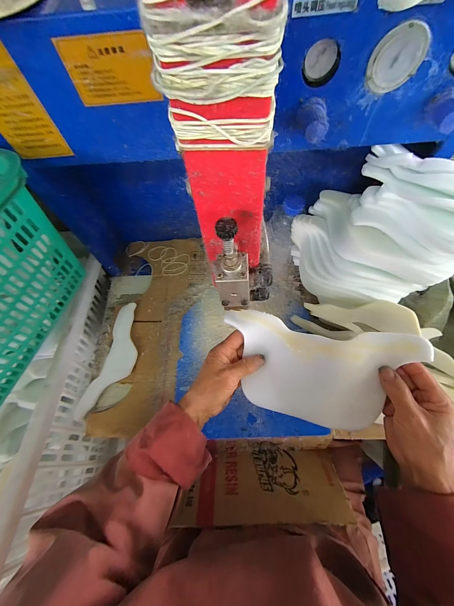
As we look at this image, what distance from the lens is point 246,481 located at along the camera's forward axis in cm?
46.7

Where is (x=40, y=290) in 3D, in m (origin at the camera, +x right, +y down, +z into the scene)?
(-0.315, -0.020, 0.409)

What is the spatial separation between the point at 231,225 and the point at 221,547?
1.287ft

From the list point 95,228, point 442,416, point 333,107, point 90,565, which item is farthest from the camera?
point 95,228

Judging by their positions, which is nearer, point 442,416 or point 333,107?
point 442,416

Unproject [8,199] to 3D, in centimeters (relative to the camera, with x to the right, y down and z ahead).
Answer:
(-28.8, -13.6, 31.9)

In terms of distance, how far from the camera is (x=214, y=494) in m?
0.447

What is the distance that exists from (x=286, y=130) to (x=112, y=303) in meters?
0.529

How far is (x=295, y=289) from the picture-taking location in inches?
23.09

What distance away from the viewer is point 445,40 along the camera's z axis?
25.4 cm

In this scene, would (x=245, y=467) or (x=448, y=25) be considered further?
(x=245, y=467)

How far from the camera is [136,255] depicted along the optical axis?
0.671 m

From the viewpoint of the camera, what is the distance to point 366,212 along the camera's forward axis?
365 mm

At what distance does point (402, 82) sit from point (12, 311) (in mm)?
601

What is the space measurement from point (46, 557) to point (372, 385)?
395 millimetres

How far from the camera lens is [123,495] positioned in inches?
10.87

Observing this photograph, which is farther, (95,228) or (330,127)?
(95,228)

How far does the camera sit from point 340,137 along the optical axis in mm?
338

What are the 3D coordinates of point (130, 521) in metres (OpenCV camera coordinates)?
(-0.109, 0.246, 0.272)

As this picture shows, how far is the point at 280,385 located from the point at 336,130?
1.188 feet

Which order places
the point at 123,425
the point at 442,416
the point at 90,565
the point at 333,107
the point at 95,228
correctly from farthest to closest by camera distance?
the point at 95,228 > the point at 123,425 > the point at 333,107 > the point at 442,416 > the point at 90,565

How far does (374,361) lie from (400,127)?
1.043ft

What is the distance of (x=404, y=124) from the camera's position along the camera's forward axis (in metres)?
0.325
